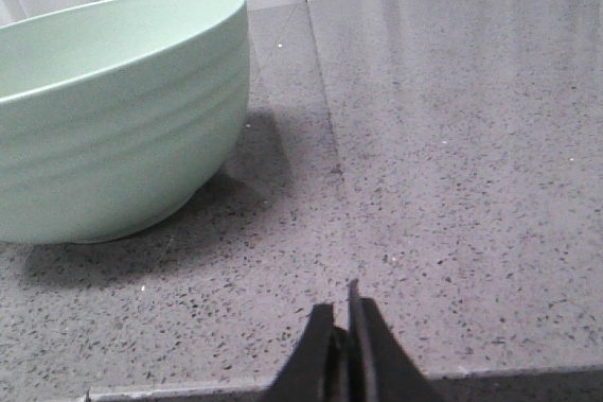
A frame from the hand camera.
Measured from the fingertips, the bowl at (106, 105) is 14.2 cm away.
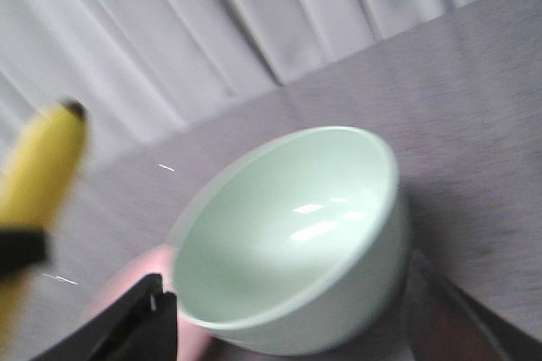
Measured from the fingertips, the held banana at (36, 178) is 20.5 cm away.
